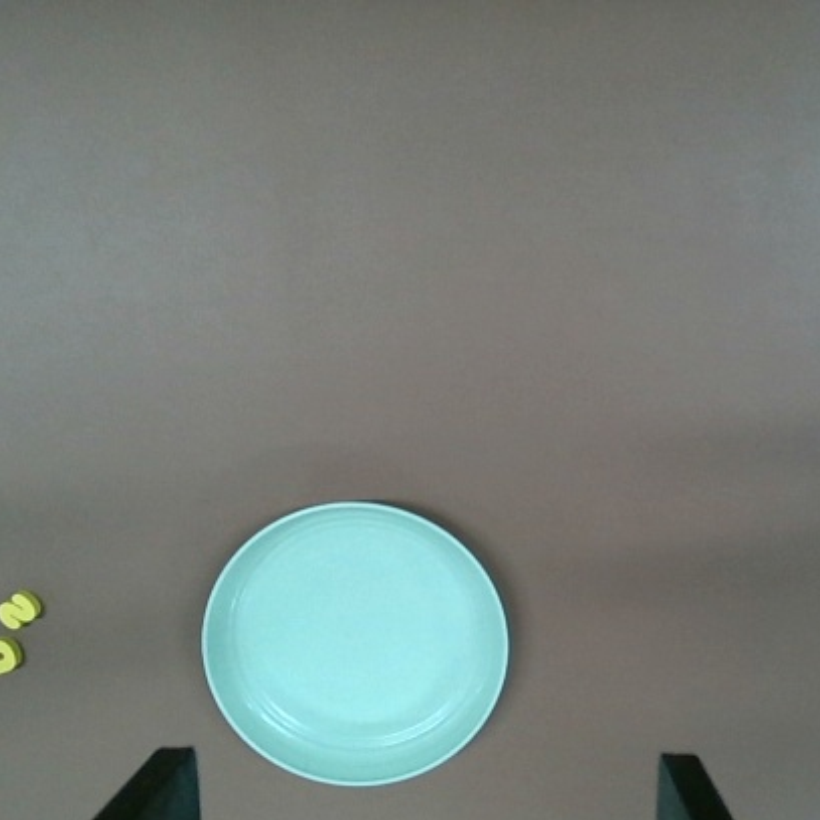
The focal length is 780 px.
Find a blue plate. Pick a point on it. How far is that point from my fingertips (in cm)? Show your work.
Where the fingertips would meet: at (435, 770), depth ≈ 16.4 cm
Blue plate: at (353, 623), depth ≈ 52.7 cm
Forward = object depth - fingertip depth = 52.7 - 16.4 = 36.3 cm
Right of the fingertips ≈ -7.9 cm
Down from the fingertips ≈ 3.3 cm
Total distance = √(forward² + right² + down²) = √(36.3² + (-7.9)² + 3.3²) = 37.3 cm
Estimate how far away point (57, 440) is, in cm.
49.9
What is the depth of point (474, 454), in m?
0.508
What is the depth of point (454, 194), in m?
0.472
